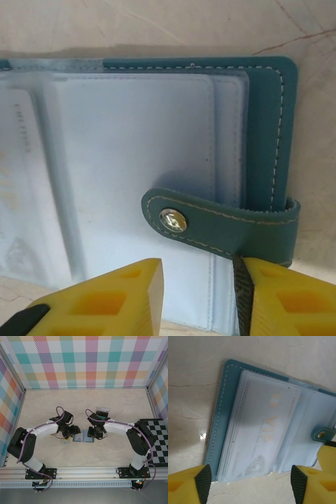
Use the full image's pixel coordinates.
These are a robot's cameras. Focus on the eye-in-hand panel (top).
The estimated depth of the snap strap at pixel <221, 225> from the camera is 3.4 in.
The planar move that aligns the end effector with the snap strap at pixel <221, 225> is 0.2 in right and 0.7 in up.
